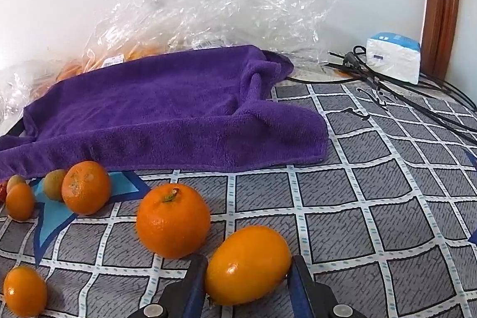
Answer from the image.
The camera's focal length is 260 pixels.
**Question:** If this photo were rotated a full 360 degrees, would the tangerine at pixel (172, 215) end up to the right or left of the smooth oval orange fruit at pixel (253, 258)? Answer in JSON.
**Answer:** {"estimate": "left"}

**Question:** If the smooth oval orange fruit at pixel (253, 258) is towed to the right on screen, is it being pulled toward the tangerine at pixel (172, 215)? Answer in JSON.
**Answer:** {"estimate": "no"}

